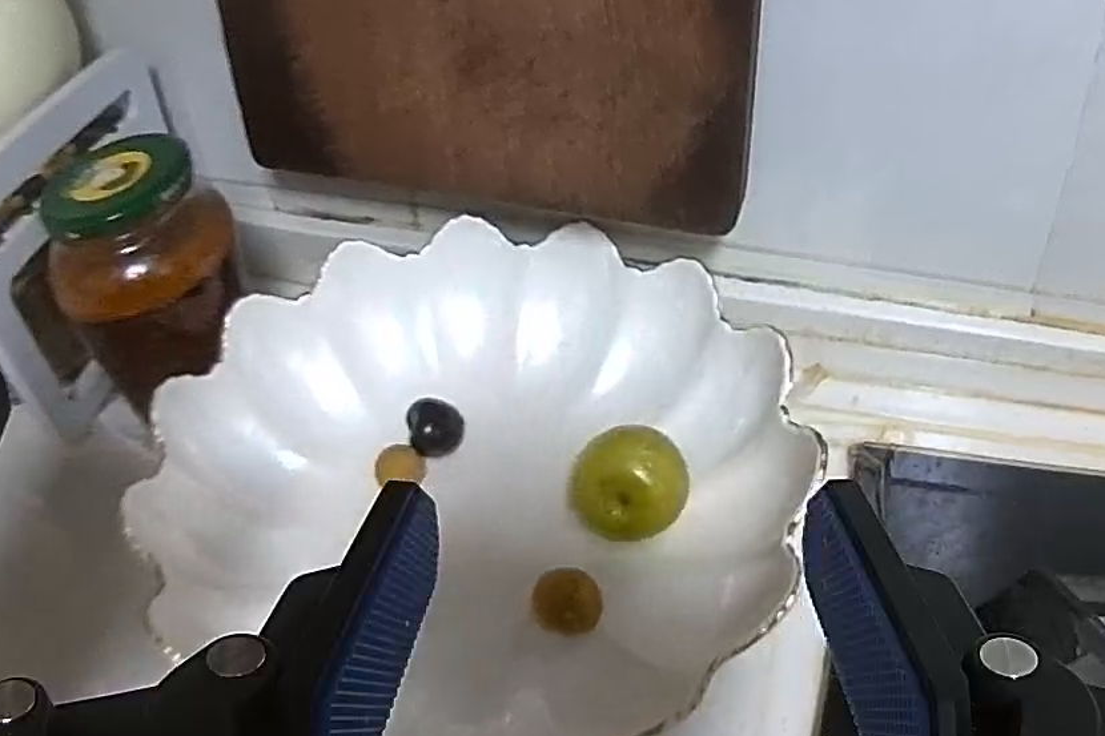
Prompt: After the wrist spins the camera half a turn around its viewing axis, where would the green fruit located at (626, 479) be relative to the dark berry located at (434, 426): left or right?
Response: left

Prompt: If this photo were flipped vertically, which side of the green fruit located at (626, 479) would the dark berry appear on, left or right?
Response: left

